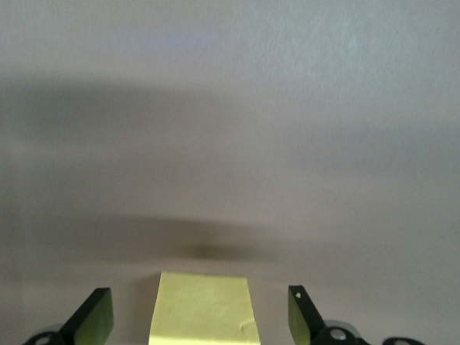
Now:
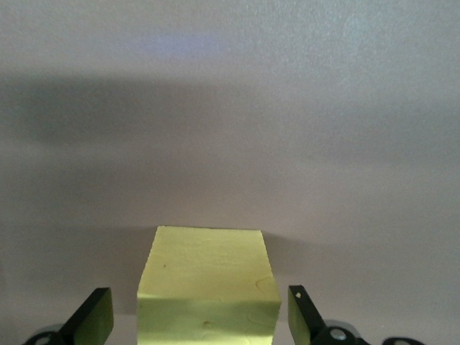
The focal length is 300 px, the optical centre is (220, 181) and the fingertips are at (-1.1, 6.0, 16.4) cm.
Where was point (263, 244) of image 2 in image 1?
[247, 291]
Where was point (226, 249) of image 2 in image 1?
[218, 296]
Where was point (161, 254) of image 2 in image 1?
[166, 300]
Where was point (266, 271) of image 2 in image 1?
[249, 317]
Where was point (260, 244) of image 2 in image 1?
[245, 291]
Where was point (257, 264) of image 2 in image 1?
[242, 310]
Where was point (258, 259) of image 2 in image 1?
[243, 306]
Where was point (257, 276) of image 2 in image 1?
[242, 322]
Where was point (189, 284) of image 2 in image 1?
[189, 328]
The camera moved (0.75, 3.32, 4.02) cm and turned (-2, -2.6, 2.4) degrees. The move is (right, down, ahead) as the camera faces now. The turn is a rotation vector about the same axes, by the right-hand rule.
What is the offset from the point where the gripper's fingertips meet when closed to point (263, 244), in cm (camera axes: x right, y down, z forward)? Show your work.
Match in image 1: (247, 291)
Lens distortion: small
Without the rotation = (247, 291) rotated by (2, 2.6, -2.4) degrees = (265, 278)
Disparity in y = 278 − 244 = 34 px
Pixels from centre = 278 − 181 = 97 px
Depth = (focal length × move down − pixels from centre × move ahead) ÷ disparity = (300 × 3.32 − 97 × 4.02) ÷ 34 = (996 − 389.94) ÷ 34 = 606.06 ÷ 34 = 17.8 cm
Right of the camera = (x − centre x) × depth ÷ focal length = (263 − 220) × 17.8 ÷ 300 = 2.6 cm
Down from the camera = (y − centre y) × depth ÷ focal length = (244 − 181) × 17.8 ÷ 300 = 3.7 cm
Offset = (right, down, depth) − fingertips = (2.6, 3.7, 17.8) − (-1.1, 6.0, 16.4) = (3.7, -2.3, 1.4) cm
Between the fingers? no
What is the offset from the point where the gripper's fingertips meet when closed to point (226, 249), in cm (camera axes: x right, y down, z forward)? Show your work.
Match in image 1: (218, 296)
Lens distortion: small
Without the rotation = (218, 296) rotated by (2, 2.6, -2.4) degrees = (236, 284)
Disparity in y = 284 − 249 = 35 px
Pixels from centre = 284 − 181 = 103 px
Depth = (focal length × move down − pixels from centre × move ahead) ÷ disparity = (300 × 3.32 − 103 × 4.02) ÷ 35 = (996 − 414.06) ÷ 35 = 581.94 ÷ 35 = 16.6 cm
Right of the camera = (x − centre x) × depth ÷ focal length = (226 − 220) × 16.6 ÷ 300 = 0.3 cm
Down from the camera = (y − centre y) × depth ÷ focal length = (249 − 181) × 16.6 ÷ 300 = 3.8 cm
Offset = (right, down, depth) − fingertips = (0.3, 3.8, 16.6) − (-1.1, 6.0, 16.4) = (1.4, -2.2, 0.2) cm
Between the fingers? no
